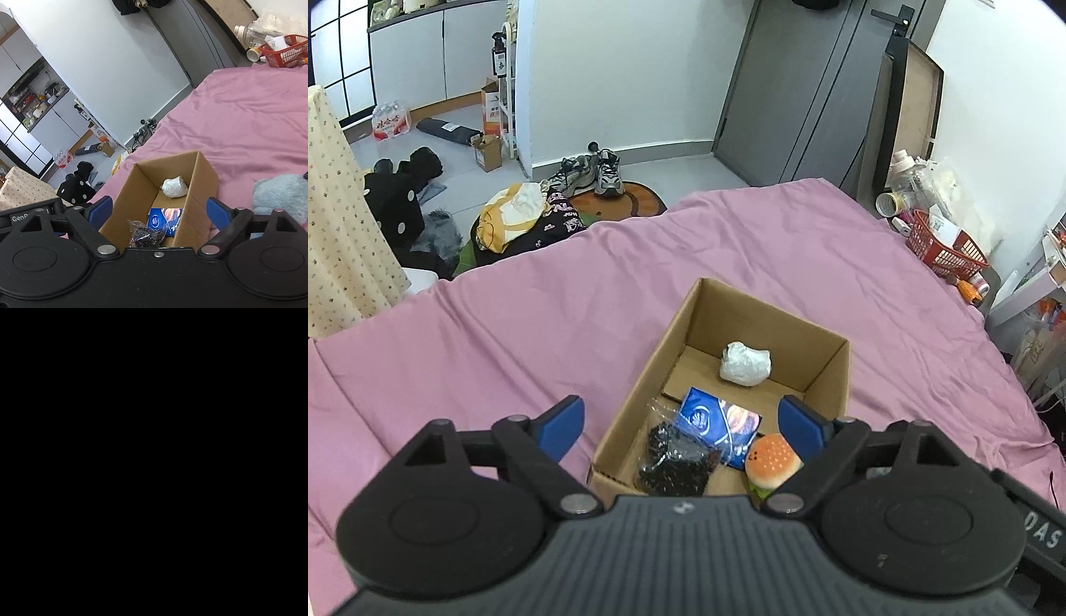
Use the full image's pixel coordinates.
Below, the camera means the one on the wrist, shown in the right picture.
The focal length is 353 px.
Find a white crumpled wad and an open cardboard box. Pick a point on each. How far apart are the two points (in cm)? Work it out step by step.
White crumpled wad: at (745, 365), depth ~ 31.2 cm
Open cardboard box: at (825, 375), depth ~ 30.1 cm
Gap in the image plane ~ 7.5 cm
Depth gap = 31.2 - 30.1 = 1.1 cm
Distance = sqrt(gap in the image plane**2 + depth gap**2) = sqrt(7.5**2 + 1.1**2) = 7.6 cm
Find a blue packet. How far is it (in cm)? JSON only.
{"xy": [720, 425], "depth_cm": 28.0}
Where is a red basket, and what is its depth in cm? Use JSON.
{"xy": [944, 248], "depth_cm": 51.8}
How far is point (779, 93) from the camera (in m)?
1.159
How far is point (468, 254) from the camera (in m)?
0.898
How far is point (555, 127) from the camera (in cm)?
108.4
